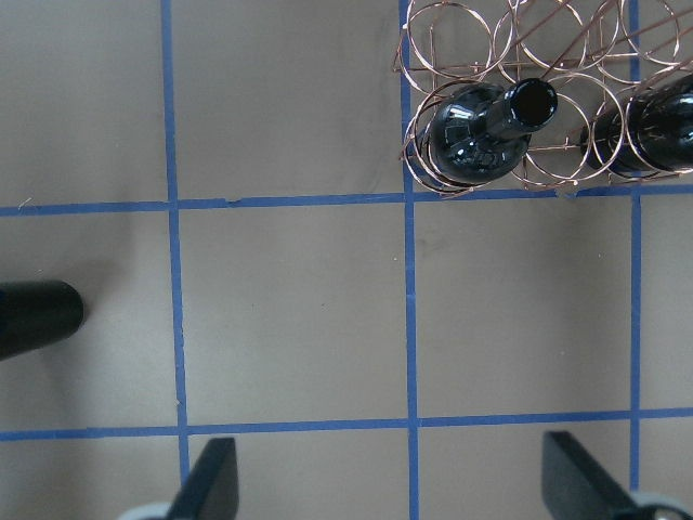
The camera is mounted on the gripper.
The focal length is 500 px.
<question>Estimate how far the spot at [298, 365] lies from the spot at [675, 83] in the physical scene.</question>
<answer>~0.421 metres</answer>
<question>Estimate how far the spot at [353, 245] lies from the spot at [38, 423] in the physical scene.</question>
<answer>~0.388 metres</answer>
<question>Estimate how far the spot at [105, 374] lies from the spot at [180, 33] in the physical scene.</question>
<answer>~0.365 metres</answer>
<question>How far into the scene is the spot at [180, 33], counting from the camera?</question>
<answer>~0.510 metres</answer>
